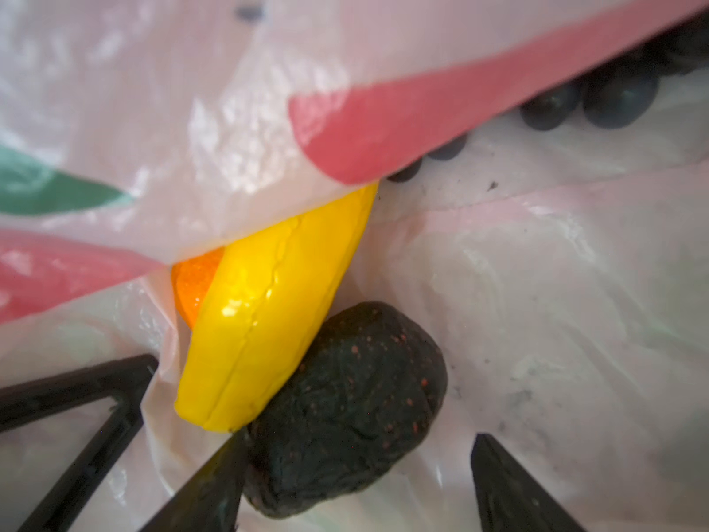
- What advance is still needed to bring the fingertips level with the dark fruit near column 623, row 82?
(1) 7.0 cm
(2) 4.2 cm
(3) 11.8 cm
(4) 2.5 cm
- 2
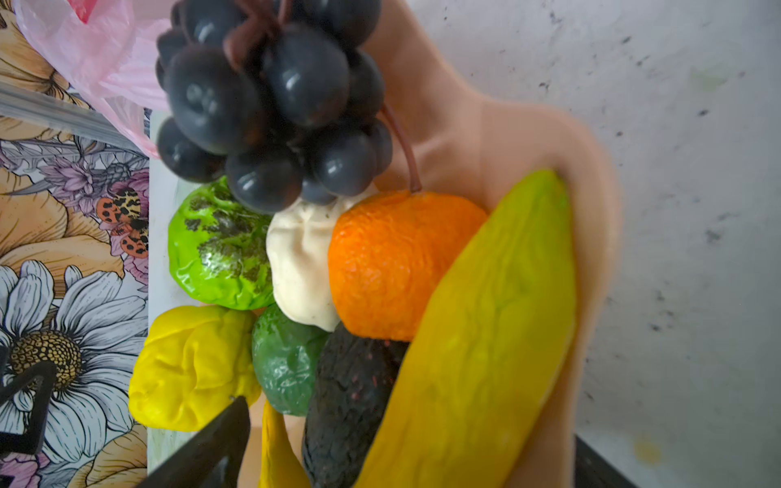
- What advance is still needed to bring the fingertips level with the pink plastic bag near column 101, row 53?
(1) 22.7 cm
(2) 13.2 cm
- 1
